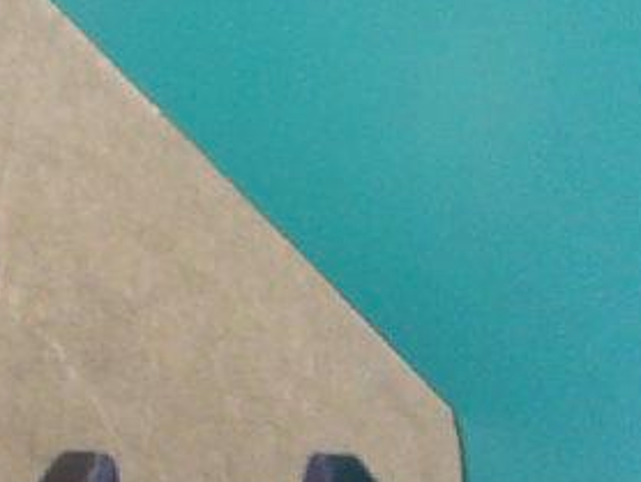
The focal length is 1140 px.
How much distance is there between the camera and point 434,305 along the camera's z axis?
26.8 cm

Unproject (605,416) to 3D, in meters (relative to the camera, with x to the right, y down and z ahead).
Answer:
(0.057, 0.036, 0.240)

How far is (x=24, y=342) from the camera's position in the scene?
0.13m

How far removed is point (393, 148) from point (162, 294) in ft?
0.47

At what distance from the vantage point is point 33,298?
0.13 m

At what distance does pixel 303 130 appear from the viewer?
0.31 meters

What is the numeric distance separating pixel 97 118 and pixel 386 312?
0.435 feet

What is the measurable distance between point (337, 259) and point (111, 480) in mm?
181

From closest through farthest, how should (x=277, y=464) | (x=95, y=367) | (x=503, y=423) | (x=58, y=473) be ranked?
1. (x=58, y=473)
2. (x=95, y=367)
3. (x=277, y=464)
4. (x=503, y=423)

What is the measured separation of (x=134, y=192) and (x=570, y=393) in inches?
4.80

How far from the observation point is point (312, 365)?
0.20 meters

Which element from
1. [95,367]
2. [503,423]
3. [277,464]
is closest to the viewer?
[95,367]

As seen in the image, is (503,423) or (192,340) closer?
(192,340)

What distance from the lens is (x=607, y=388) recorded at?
0.24 meters

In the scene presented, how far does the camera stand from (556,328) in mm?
252

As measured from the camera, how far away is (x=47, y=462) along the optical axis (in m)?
0.13

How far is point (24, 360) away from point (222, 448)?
0.04 meters

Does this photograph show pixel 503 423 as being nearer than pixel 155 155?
No

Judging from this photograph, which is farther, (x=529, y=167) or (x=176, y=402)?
(x=529, y=167)

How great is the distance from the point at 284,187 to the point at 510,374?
85mm

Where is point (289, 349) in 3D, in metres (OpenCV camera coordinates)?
(-0.005, 0.018, 0.193)

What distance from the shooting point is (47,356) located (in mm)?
132

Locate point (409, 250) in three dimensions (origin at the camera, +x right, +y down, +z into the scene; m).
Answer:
(0.021, 0.002, 0.278)
